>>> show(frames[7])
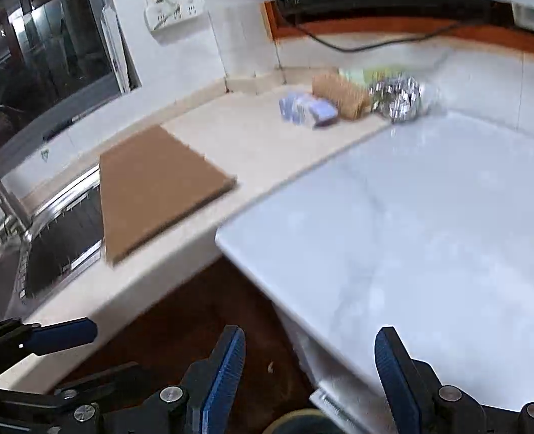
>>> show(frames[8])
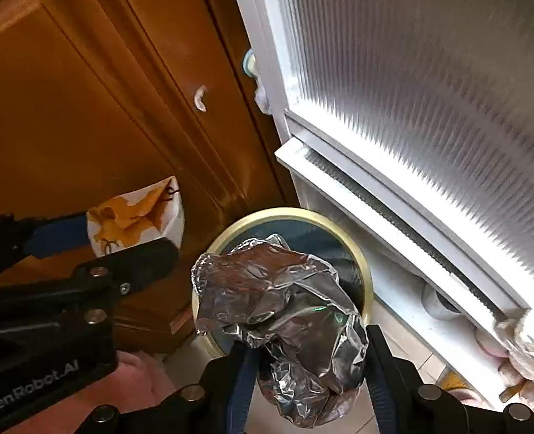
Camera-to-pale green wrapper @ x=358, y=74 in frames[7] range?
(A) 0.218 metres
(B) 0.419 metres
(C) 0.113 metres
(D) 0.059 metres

(B)

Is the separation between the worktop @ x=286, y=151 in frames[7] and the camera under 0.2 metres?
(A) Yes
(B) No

(B)

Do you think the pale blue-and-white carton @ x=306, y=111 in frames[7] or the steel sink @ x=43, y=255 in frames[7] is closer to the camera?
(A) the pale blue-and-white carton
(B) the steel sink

(A)

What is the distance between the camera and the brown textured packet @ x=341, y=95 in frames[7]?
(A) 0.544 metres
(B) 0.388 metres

(B)

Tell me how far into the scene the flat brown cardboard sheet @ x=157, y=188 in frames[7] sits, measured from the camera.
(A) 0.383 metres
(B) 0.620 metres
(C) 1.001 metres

(A)

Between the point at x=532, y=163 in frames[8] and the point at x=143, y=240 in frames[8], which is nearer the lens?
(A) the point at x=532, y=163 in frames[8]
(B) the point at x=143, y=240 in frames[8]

(A)

